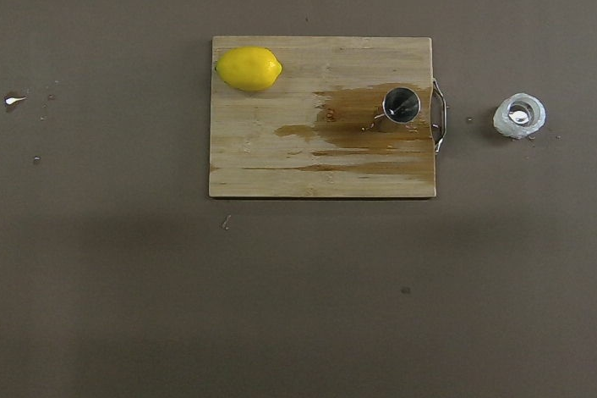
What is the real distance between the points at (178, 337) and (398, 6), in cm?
59.8
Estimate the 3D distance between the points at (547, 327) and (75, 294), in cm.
69.2
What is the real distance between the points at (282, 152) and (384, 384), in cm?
36.2
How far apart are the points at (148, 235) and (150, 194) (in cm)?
6.1
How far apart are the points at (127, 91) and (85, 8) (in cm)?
14.5
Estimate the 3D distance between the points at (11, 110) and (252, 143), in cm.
37.2
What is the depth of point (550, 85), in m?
0.893
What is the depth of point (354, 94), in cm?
87.1
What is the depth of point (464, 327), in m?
0.847
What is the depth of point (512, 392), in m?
0.831
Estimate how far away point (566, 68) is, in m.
0.896
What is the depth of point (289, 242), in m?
0.857
